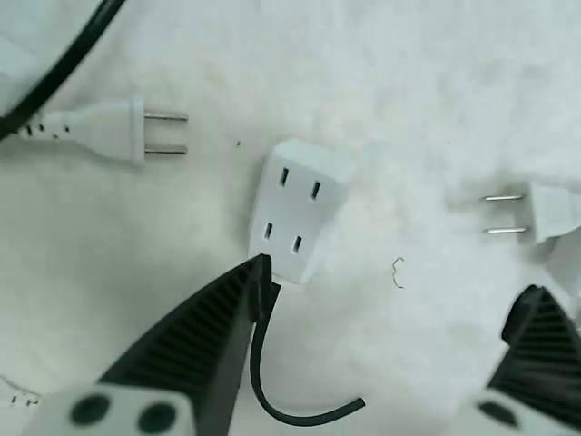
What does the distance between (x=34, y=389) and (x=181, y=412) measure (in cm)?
19.5

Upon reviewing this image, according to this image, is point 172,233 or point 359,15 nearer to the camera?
point 359,15

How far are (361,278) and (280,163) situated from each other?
0.07 m

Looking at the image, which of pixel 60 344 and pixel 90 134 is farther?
pixel 60 344

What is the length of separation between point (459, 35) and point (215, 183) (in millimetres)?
103

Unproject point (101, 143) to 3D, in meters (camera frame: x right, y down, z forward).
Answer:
(-0.074, -0.028, 0.154)

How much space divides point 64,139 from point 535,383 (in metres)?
0.17

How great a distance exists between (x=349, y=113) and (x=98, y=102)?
91 mm

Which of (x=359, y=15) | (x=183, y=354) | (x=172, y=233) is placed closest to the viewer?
(x=183, y=354)

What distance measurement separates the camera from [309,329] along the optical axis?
19.7 centimetres

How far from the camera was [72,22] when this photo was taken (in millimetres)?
136

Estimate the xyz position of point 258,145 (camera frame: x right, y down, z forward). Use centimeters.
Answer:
(-1.6, -2.8, 15.6)

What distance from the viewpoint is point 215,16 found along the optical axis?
5.34 inches

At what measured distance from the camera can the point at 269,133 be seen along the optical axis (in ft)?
0.51

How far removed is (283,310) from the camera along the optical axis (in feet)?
0.63

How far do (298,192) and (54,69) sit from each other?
0.313 ft

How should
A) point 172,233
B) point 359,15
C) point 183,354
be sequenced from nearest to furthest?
point 183,354 → point 359,15 → point 172,233

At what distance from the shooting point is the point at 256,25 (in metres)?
0.14

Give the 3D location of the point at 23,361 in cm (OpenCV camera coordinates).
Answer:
(-14.1, 7.3, 20.8)

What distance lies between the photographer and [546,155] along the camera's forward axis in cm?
15.6

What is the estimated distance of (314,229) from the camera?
0.17m

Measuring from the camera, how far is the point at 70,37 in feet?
0.46

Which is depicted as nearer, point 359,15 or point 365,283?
point 359,15
